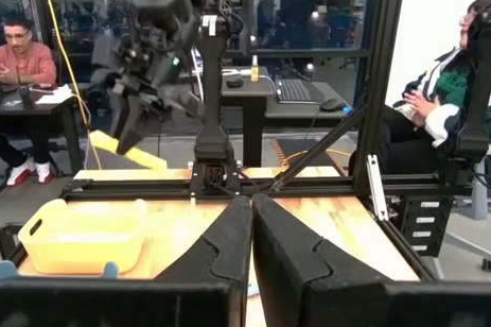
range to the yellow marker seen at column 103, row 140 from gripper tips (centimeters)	38.5
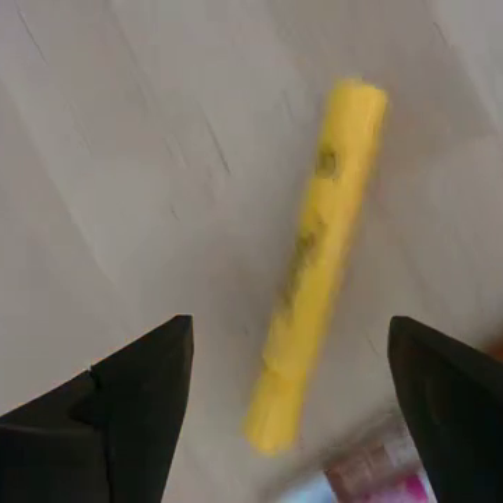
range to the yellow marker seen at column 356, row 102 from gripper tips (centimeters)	7.0
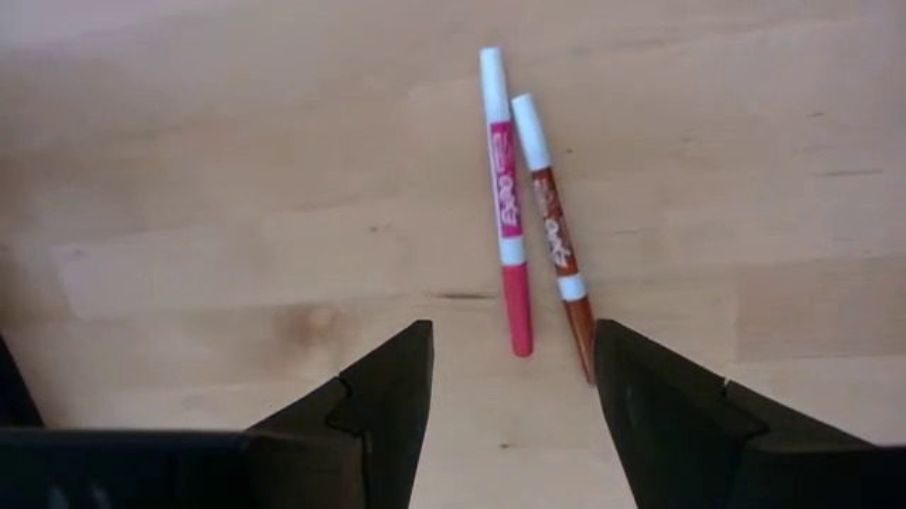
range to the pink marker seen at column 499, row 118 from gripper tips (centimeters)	10.6
